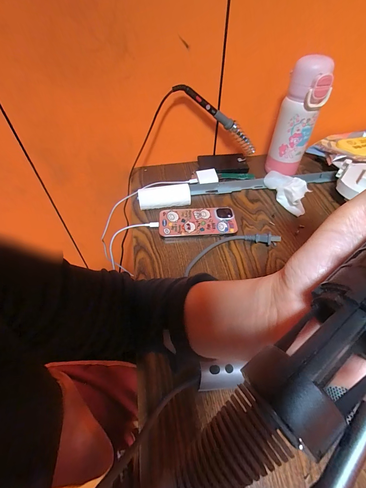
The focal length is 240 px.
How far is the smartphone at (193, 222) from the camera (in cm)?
45.4
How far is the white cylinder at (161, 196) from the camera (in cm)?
49.6
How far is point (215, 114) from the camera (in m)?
0.488
